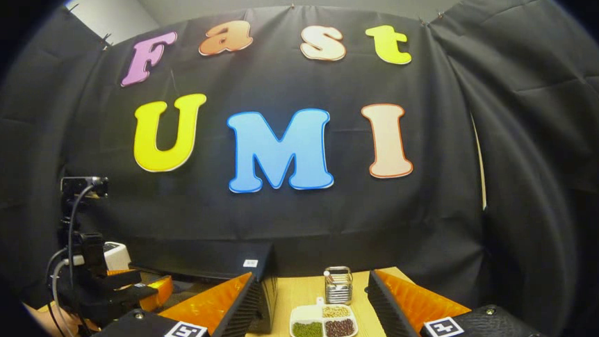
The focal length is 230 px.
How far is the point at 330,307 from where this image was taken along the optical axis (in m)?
0.437

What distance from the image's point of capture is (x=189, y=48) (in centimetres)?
75.6

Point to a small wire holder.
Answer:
(338, 284)

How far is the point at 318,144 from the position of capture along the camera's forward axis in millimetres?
700

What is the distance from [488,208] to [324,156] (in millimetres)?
664

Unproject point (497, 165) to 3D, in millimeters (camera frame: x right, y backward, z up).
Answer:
(717, -576, 32)

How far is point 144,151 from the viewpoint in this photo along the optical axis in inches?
27.60

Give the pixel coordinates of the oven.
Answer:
[238, 262]

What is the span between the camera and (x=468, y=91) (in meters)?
0.685

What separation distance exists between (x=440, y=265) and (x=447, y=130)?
58.1cm

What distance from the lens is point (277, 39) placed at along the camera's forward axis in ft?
2.498

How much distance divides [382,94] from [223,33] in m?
0.735

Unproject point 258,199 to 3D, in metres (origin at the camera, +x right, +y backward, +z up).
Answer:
(-0.129, -0.688, -0.111)

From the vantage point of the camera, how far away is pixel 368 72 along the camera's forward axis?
2.454ft

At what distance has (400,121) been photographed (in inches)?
28.49

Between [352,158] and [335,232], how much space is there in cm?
27.7
